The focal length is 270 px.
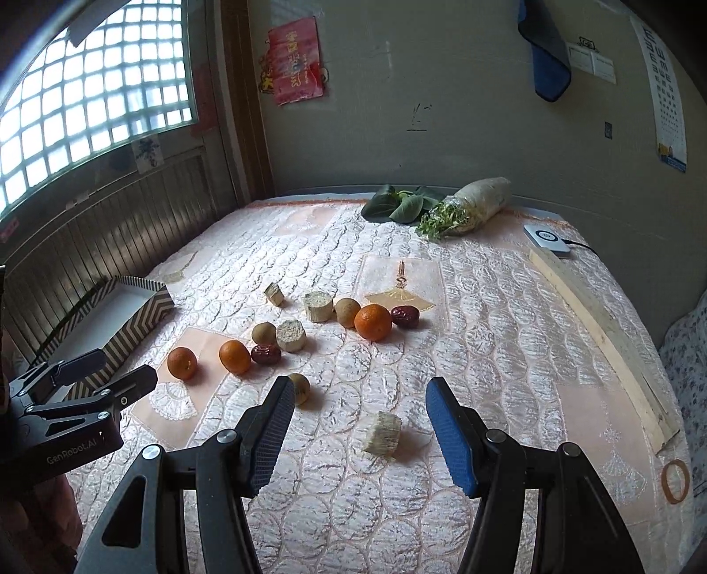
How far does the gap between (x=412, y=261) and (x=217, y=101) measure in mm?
727

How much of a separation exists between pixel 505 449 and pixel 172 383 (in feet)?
0.923

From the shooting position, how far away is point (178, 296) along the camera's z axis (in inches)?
13.56

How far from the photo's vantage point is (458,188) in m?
0.652

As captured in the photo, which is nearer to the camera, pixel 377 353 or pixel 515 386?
pixel 515 386

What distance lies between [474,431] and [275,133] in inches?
35.43

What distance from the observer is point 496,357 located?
21.8 centimetres

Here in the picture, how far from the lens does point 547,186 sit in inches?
21.55

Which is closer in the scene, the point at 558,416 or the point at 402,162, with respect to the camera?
the point at 558,416

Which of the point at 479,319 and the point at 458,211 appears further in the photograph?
the point at 458,211

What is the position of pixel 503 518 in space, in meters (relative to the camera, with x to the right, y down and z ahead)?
(0.033, 0.046, 0.041)

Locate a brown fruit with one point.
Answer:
(299, 388)

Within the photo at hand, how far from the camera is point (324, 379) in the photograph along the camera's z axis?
222 mm

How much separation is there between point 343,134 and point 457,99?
33.0 centimetres

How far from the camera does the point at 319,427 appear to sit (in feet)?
0.618

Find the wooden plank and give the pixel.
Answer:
(606, 340)

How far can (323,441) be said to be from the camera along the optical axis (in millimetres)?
179

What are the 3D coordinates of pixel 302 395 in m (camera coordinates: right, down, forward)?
(-0.041, 0.063, 0.199)

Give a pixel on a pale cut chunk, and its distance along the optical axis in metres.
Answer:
[382,434], 0.155 metres

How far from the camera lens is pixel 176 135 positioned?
0.445 m
